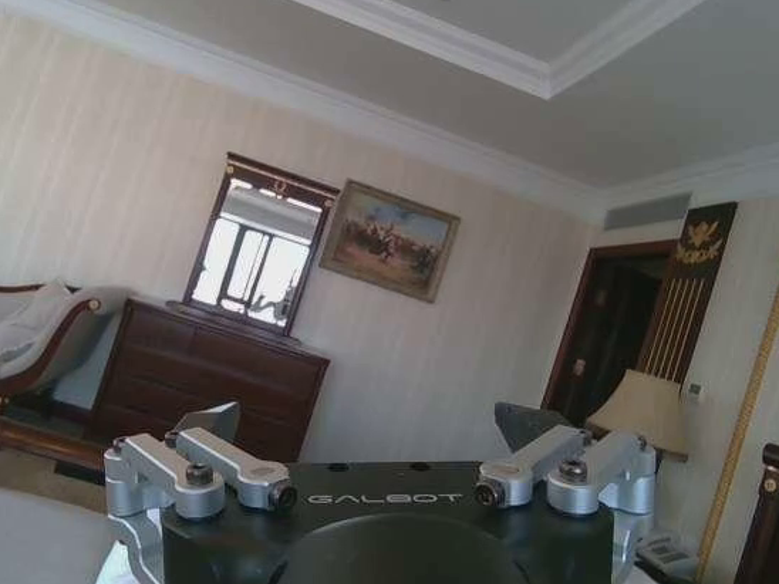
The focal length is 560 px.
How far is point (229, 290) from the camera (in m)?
3.549
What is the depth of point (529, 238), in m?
3.853
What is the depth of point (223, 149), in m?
3.579
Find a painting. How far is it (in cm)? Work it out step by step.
Location: (388, 239)
Opposite edges: (332, 221), (446, 261)
Apparent span = sqrt((446 - 332)^2 + (261 - 221)^2) = 121 px
True span ≈ 81.0 cm
Depth = focal length * true span / apparent span = 560 * 81.0 / 121 = 374.9 cm
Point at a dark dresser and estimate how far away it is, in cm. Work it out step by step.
Location: (209, 378)
Opposite edges: (107, 364), (312, 411)
Apparent span = sqrt((312 - 107)^2 + (411 - 364)^2) = 210 px
True span ≈ 115.0 cm
Depth = focal length * true span / apparent span = 560 * 115.0 / 210 = 306.7 cm
